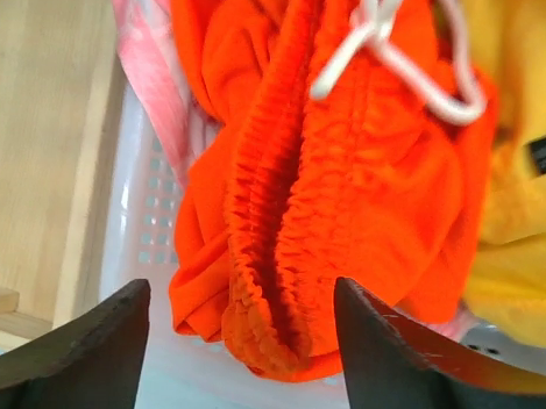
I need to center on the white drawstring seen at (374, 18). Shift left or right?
I'm going with right.
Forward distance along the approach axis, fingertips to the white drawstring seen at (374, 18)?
0.086 meters along the approach axis.
